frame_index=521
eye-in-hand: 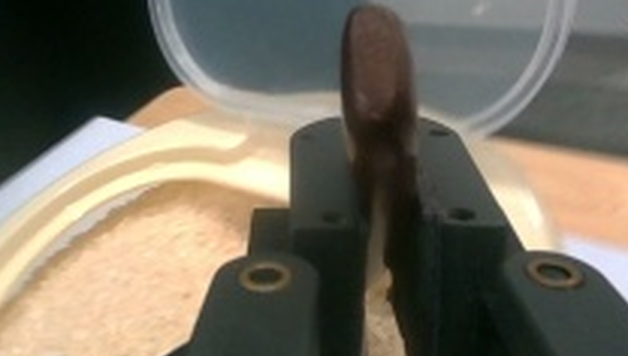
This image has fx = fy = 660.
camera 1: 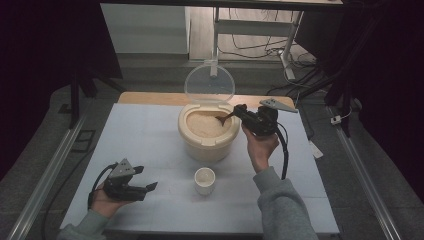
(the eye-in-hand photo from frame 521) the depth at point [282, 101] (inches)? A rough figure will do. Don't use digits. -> Nine inches
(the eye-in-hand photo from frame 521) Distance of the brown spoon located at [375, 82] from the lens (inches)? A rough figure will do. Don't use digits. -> Three inches
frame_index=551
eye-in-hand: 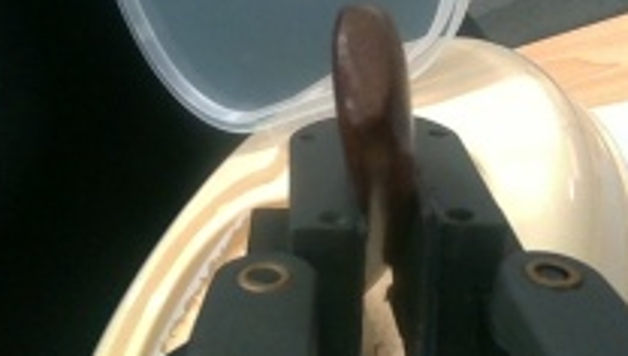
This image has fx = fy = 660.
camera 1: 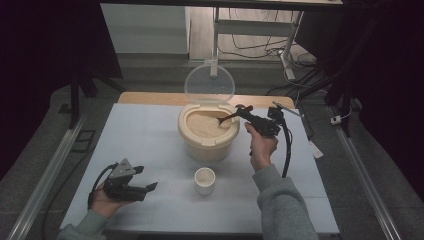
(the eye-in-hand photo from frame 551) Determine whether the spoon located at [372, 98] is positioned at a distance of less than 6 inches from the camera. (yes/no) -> Yes
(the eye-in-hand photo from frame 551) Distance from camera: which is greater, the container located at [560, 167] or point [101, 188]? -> Point [101, 188]
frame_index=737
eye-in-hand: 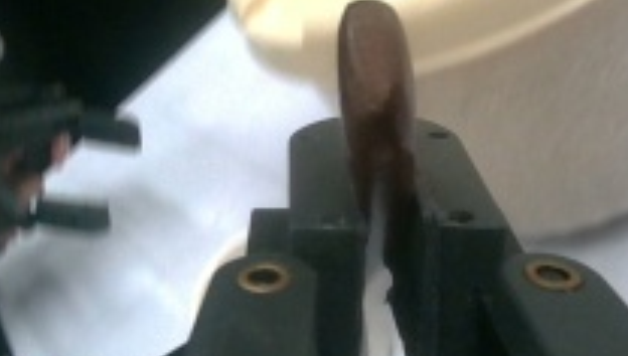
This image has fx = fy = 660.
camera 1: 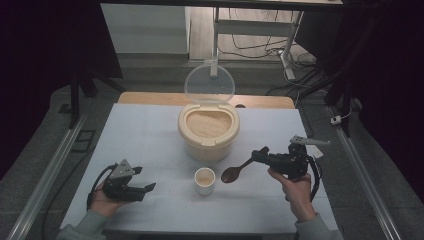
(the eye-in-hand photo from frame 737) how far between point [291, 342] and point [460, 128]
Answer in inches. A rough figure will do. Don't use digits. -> Seven inches
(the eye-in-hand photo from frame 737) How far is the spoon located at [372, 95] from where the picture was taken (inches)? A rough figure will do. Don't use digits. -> Three inches
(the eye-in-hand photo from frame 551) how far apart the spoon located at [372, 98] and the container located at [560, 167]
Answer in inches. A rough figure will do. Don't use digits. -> Three inches
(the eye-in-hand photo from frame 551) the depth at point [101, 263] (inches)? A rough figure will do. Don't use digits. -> Fifty inches
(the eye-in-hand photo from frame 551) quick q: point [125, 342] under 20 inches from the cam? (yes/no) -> Yes
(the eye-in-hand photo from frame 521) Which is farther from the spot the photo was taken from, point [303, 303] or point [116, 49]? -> Point [116, 49]
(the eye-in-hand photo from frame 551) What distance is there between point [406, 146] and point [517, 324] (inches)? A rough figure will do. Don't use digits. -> One inch
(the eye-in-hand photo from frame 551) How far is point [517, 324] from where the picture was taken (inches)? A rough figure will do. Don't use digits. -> Three inches
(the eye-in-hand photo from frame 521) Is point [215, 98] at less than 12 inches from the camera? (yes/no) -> Yes
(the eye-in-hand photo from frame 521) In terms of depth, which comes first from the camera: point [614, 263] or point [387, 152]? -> Point [387, 152]
